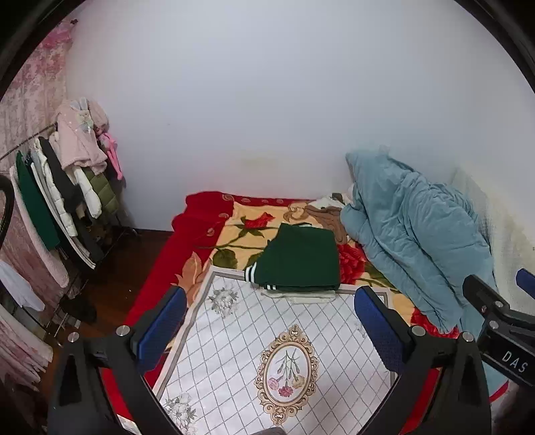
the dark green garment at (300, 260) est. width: 36.7 centimetres
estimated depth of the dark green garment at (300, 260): 88.7 centimetres
